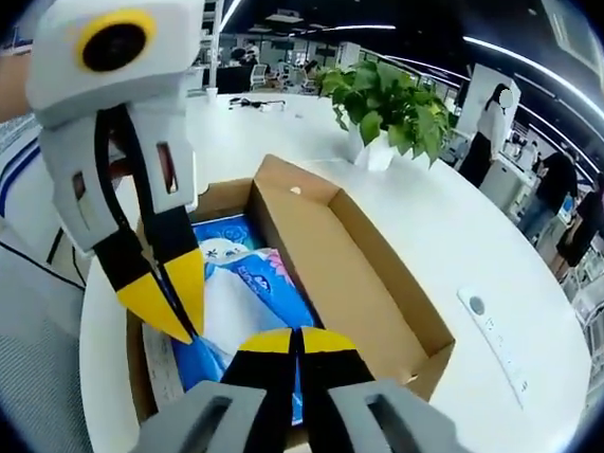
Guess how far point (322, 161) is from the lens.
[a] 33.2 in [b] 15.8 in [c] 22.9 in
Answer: c
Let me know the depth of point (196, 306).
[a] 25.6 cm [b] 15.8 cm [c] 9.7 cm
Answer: c
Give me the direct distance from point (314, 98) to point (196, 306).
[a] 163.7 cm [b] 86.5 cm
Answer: a
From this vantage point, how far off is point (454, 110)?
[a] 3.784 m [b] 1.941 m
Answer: a
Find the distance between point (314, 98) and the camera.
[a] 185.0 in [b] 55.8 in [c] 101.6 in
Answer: b
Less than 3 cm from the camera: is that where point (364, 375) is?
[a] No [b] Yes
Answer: a
